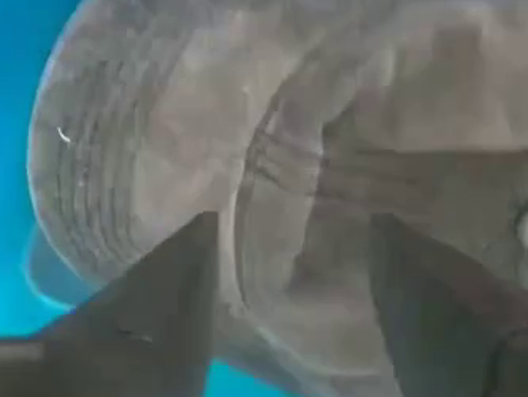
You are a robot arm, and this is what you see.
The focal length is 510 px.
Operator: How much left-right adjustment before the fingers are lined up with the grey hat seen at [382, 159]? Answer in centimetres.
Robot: 2.9cm to the right
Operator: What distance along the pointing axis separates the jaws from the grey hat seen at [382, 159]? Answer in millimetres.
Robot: Approximately 45mm
